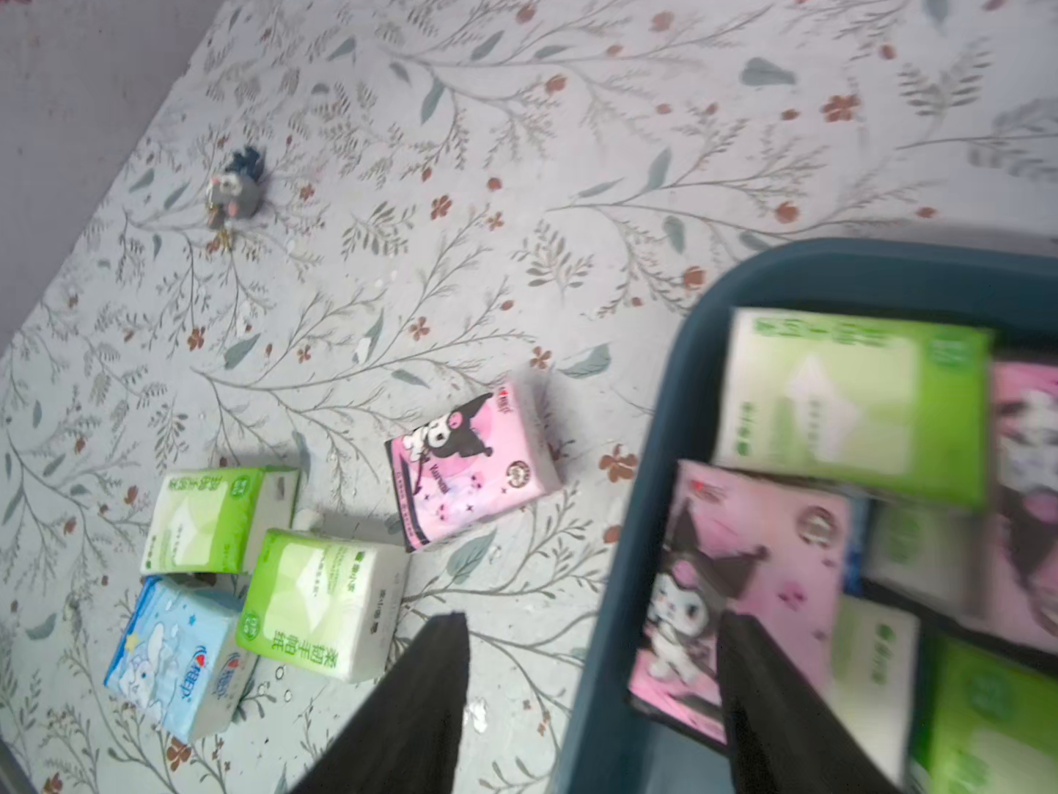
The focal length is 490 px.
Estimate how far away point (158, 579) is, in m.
0.265
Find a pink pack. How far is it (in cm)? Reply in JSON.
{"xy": [472, 463], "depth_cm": 22.1}
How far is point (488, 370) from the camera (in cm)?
26.9
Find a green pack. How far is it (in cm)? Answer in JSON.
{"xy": [853, 399], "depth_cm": 14.8}
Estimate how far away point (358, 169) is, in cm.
35.9
